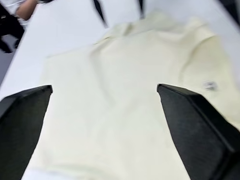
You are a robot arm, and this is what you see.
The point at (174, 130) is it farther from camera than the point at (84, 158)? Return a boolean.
False
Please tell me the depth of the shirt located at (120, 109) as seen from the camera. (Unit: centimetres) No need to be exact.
28cm
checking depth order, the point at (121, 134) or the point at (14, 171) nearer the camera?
The point at (14, 171)
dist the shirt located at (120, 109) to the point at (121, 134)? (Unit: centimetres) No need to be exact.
5cm
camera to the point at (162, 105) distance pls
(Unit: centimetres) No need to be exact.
10cm
